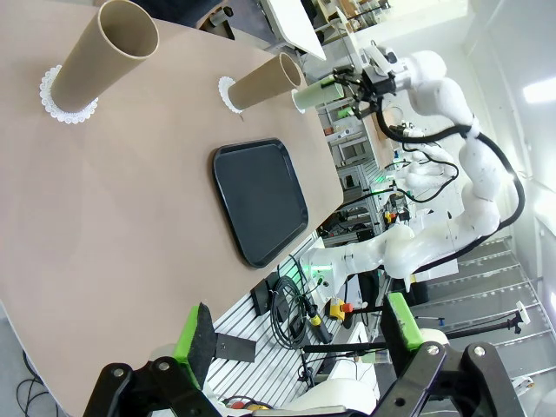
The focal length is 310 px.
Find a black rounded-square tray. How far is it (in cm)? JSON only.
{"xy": [257, 184], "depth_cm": 72.5}
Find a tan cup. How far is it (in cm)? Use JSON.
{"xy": [118, 32], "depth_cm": 31.4}
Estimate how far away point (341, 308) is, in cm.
124.1
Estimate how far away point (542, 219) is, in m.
3.025
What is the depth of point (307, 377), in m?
0.916
